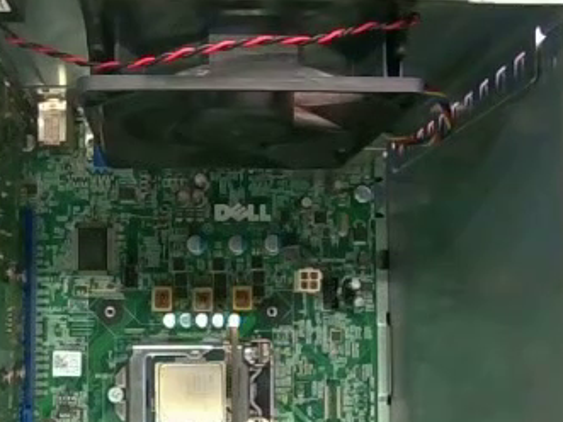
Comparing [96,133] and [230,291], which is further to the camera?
[230,291]

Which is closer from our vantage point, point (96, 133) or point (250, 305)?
point (96, 133)

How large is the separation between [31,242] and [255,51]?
0.543ft

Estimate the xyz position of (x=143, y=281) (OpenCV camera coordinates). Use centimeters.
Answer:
(-6.4, 3.3, 30.7)

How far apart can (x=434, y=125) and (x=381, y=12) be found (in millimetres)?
106

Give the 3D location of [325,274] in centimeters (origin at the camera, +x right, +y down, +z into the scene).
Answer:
(2.0, 3.1, 32.3)

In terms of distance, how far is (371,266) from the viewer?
1.070 feet

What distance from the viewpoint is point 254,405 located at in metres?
0.302

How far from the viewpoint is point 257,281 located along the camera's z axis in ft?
1.035

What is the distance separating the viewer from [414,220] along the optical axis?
30.5 cm

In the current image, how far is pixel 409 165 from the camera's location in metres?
0.313

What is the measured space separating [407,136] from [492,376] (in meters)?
0.121

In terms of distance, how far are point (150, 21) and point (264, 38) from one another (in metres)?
0.030

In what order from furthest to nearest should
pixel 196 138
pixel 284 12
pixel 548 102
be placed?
pixel 196 138 → pixel 548 102 → pixel 284 12

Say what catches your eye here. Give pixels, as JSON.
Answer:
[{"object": "ram", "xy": [232, 400]}]

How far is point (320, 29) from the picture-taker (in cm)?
18.2

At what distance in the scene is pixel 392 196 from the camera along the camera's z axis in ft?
1.094

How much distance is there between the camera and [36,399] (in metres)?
0.289
